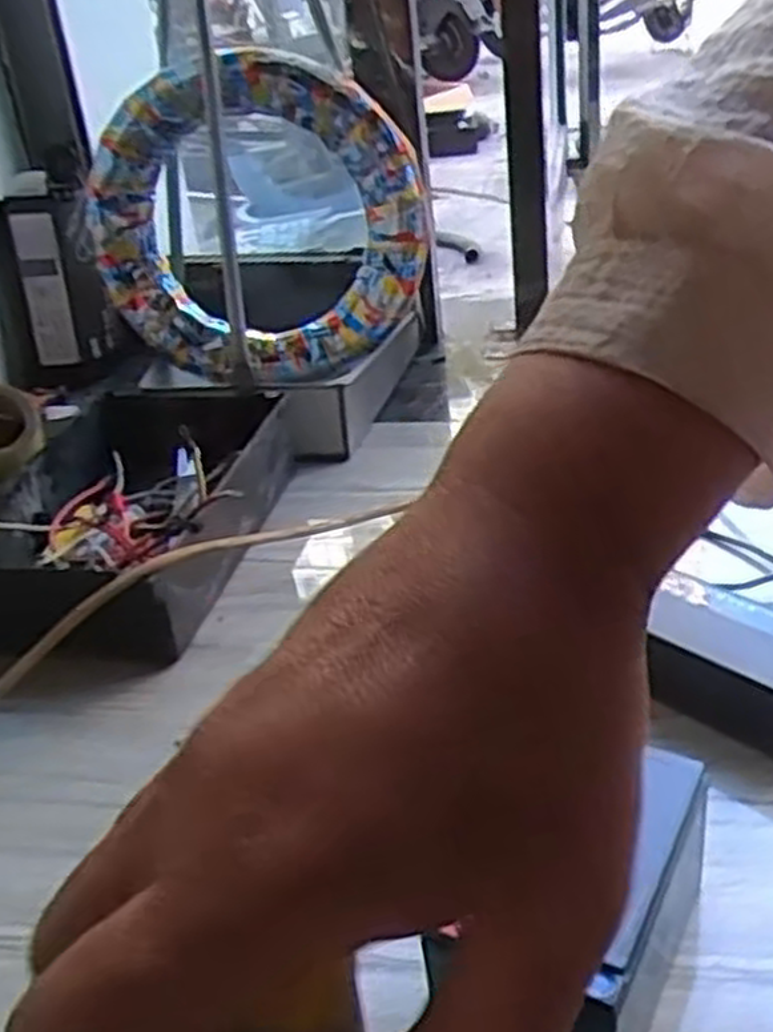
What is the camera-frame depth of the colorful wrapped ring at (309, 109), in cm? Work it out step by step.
Edges: (84, 208), (427, 208)
True size across the line of sight ≈ 37.1 cm
Size in pixels = 427 − 84 = 343 px
Focal length ≈ 1000 px
Distance = focal length × true size ÷ size in pixels = 1000 × 37.1 ÷ 343 = 108.2 cm
